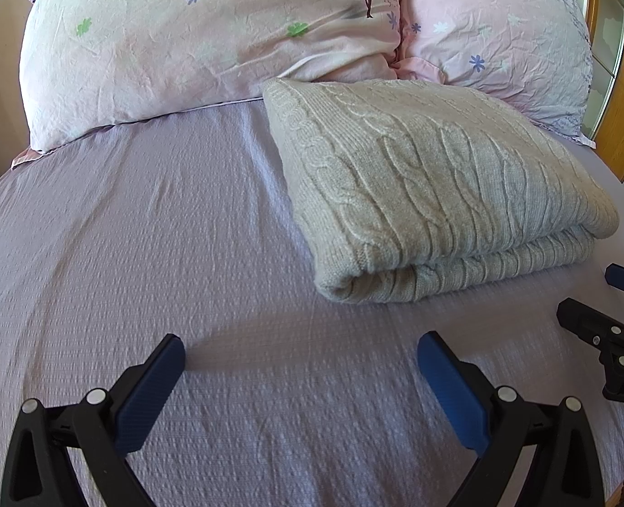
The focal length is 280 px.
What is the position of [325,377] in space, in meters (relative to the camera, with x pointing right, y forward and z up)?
(0.005, 0.104, -0.050)

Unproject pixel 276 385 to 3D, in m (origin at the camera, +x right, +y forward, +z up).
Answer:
(-0.014, 0.101, -0.052)

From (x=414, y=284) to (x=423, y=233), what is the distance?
0.03 m

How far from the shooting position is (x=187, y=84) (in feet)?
0.77

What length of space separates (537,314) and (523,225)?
5.5 centimetres

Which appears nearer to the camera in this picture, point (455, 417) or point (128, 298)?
point (455, 417)

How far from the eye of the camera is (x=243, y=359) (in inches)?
4.21

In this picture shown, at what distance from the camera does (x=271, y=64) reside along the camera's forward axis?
0.24m

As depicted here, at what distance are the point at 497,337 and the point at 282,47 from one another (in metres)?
0.31

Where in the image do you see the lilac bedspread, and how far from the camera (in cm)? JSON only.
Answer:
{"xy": [168, 235], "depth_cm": 14.6}

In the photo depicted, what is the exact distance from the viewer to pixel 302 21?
0.22 metres

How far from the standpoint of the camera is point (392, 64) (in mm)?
284

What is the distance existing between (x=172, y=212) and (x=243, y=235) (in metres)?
0.05

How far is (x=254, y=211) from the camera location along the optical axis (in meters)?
0.16

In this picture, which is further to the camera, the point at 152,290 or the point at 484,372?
the point at 152,290

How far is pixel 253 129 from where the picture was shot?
22.0cm

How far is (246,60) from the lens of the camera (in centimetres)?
23.4

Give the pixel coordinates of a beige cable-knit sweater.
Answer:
[432, 190]

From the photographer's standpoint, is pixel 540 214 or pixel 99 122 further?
pixel 99 122
